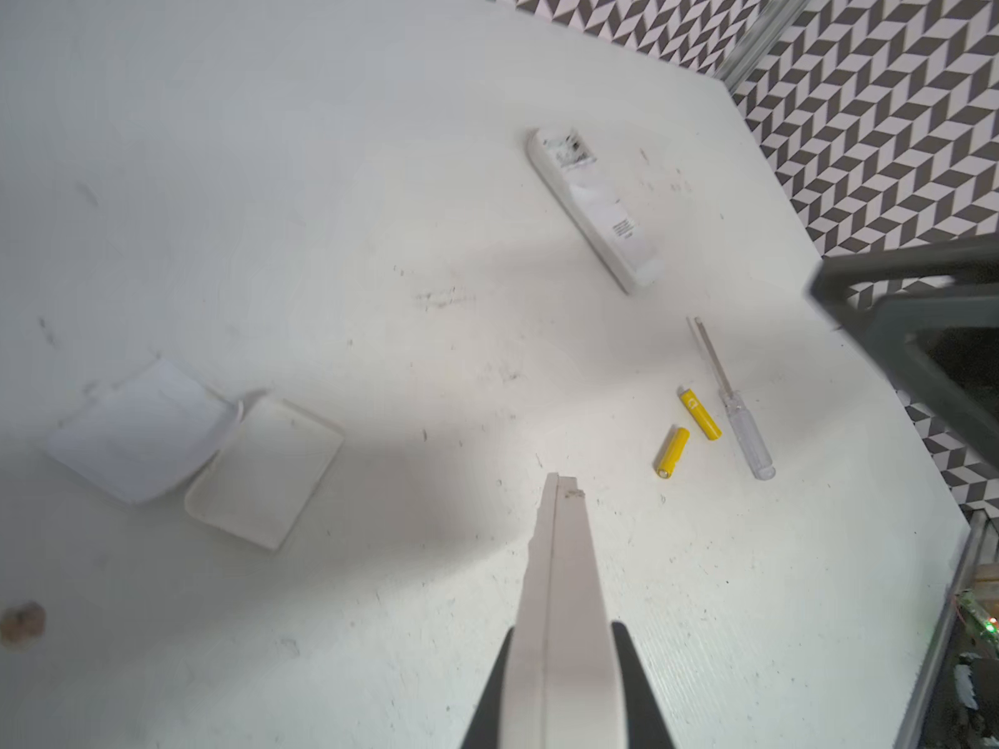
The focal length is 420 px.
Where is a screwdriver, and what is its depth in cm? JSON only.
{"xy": [740, 417], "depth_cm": 36.6}
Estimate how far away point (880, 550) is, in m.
0.417
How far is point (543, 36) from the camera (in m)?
0.440
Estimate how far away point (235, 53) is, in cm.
24.8
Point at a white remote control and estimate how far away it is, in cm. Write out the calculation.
Pixel: (561, 157)
Edge pixels: (541, 129), (651, 282)
Size in the image = √((651 - 541)² + (282 - 129)²) = 188 px
True size ≈ 14.9 cm
Distance = focal length · true size / size in the image = 420 · 14.9 / 188 = 33.3 cm
